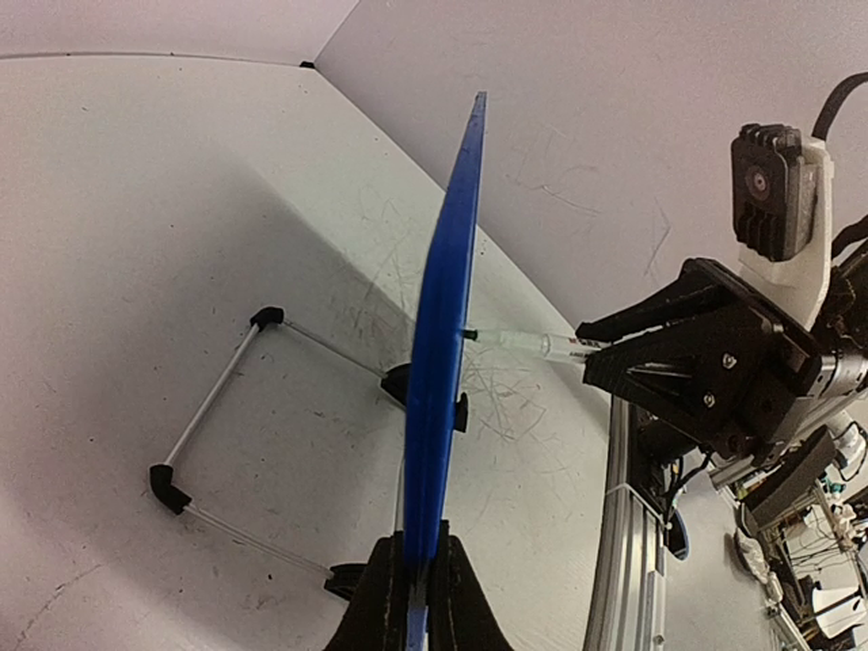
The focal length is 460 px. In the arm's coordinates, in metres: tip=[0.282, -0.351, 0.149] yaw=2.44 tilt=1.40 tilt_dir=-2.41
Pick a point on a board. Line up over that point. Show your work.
Board: pixel (448, 311)
Where the gripper would land: (225, 630)
Error right in the image ≈ -0.034 m (measured in the arm's xy plane; from this camera angle, the point appears right of the landing spot)
Error up in the image ≈ 0.008 m
Image right, in the arm's axes = (cos(yaw), sin(yaw)) = (cos(2.44), sin(2.44)) = (-0.764, 0.645)
Image up, in the arm's axes = (-sin(yaw), cos(yaw)) = (-0.645, -0.764)
Move = error right · image right + error up · image up = -0.034 · (-0.764, 0.645) + 0.008 · (-0.645, -0.764) = (0.021, -0.028) m
New position = tip + move = (0.282, -0.351) + (0.021, -0.028) = (0.303, -0.379) m
Distance to move = √(0.021² + (-0.028)²) = 0.035 m
Already lined up (within 0.02 m)? 0.035 ≥ 0.02, so no
